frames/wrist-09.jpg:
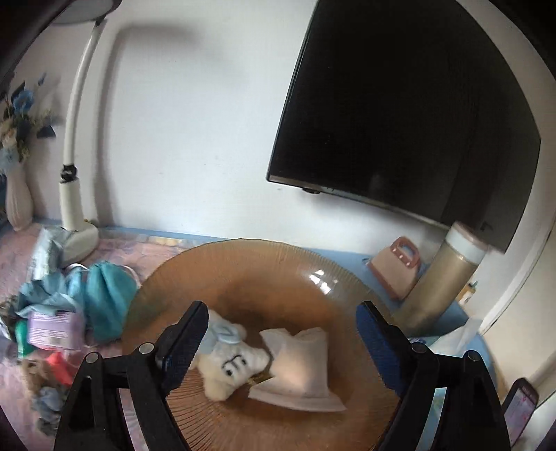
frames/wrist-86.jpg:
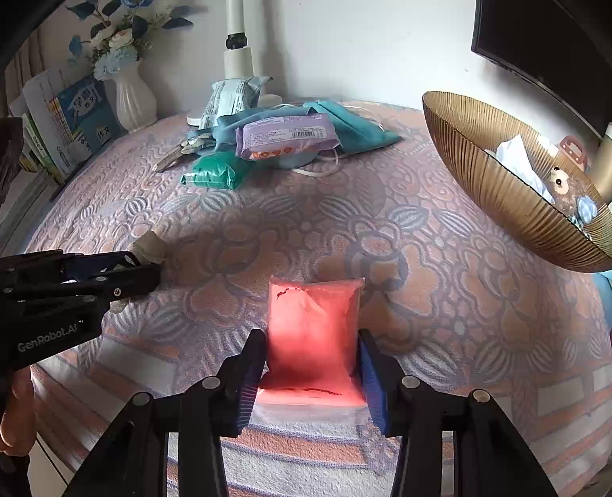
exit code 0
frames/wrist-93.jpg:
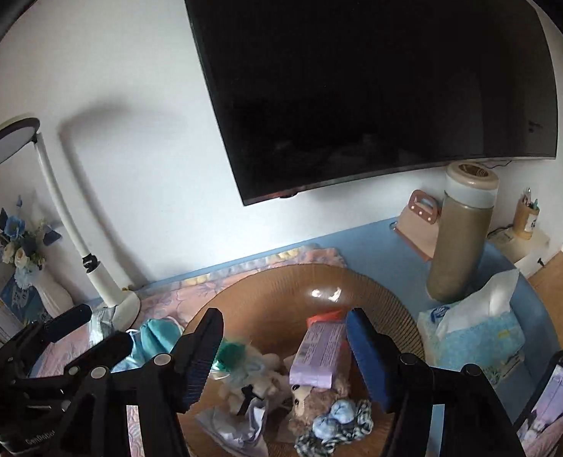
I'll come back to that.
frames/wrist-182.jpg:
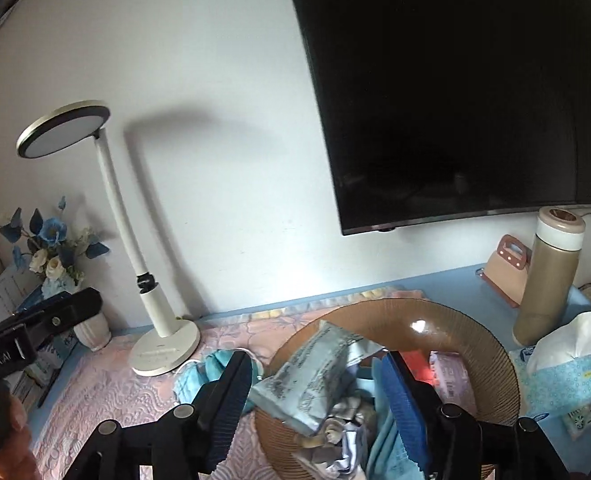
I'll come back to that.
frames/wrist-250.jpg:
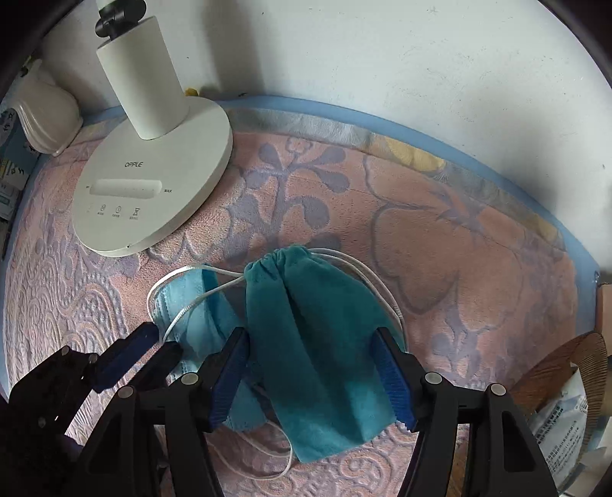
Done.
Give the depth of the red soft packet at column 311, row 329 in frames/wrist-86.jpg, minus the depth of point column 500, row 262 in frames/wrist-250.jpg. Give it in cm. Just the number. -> -4.0
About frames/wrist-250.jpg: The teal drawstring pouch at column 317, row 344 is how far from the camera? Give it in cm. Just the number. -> 10.8
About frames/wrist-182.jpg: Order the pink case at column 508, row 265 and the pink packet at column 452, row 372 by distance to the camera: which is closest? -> pink packet
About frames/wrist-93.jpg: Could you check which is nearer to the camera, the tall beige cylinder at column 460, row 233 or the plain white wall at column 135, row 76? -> tall beige cylinder
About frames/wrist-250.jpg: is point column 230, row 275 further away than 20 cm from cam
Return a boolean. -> false
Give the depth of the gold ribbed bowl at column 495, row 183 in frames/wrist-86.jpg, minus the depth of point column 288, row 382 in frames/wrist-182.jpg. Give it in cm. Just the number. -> -12.9
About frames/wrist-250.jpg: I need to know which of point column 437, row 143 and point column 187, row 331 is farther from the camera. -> point column 437, row 143
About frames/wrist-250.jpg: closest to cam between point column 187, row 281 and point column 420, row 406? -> point column 420, row 406
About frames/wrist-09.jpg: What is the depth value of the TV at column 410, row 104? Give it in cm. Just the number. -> 20.9
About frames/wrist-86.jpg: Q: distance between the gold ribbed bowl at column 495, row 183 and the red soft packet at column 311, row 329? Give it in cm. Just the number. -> 13.9
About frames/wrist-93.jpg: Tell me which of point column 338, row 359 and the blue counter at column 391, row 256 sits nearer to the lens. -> point column 338, row 359
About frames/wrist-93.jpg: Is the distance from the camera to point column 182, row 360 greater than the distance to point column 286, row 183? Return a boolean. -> false
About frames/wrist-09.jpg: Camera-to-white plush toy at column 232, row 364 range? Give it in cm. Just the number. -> 16.9
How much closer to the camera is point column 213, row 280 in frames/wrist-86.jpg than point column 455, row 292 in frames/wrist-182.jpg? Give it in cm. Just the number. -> 27.9
